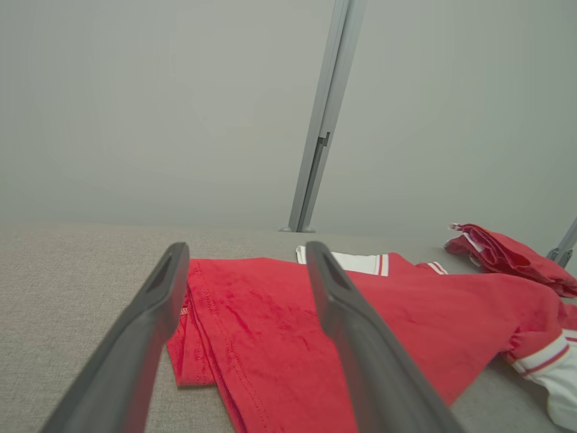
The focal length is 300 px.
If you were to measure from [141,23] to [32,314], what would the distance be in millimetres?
557

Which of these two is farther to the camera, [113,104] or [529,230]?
[529,230]

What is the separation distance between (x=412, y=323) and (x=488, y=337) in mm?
62

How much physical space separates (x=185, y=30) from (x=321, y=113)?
353 millimetres

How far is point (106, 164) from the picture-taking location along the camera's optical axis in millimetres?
632

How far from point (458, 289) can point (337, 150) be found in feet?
1.718

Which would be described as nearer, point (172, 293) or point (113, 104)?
point (172, 293)

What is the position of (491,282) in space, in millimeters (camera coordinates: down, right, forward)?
(69, 210, 334)

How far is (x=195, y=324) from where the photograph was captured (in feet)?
0.830

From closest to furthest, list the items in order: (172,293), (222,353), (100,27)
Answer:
(172,293) → (222,353) → (100,27)

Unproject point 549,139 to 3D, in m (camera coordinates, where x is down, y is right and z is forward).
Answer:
(-0.229, 0.767, 0.937)

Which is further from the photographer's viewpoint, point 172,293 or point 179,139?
point 179,139

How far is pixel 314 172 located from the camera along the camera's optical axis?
2.651 ft

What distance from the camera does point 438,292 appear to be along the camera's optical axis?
0.326 m

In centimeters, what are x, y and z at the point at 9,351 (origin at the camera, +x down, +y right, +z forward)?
(10.6, -21.7, 20.4)

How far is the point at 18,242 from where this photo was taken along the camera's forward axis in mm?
343

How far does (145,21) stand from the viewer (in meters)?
0.539

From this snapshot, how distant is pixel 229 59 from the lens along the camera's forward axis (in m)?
0.616

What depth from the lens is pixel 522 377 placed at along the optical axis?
29.6 cm

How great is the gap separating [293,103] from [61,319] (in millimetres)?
616

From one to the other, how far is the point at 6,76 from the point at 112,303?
0.571 metres

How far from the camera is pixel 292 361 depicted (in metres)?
0.240

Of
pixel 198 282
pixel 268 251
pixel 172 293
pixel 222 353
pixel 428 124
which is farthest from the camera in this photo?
pixel 428 124
